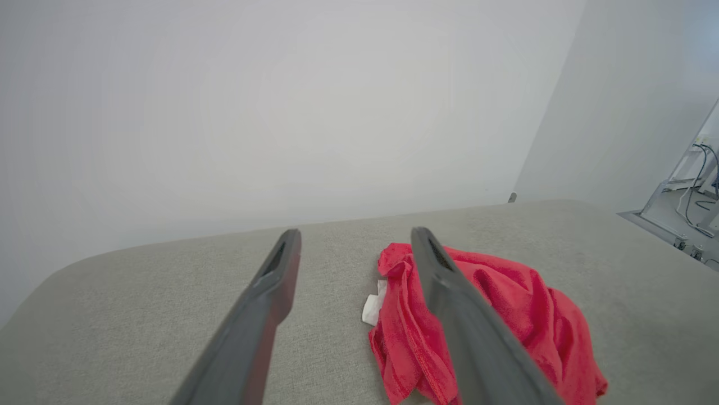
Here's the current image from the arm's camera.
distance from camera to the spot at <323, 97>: 50.9cm
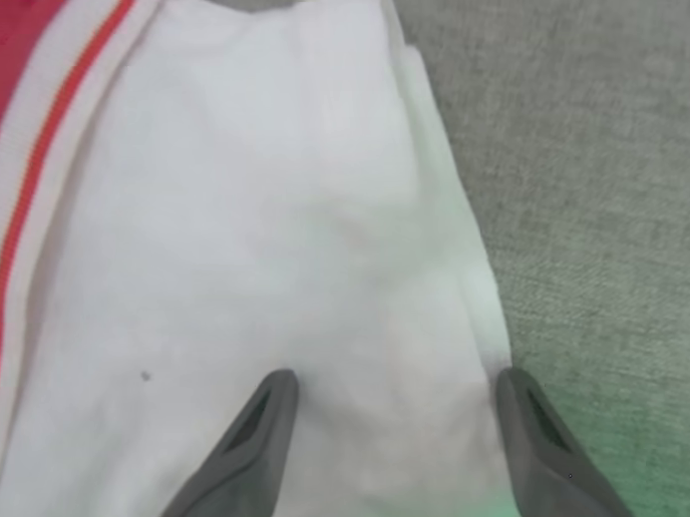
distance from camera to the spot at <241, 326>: 10.2cm
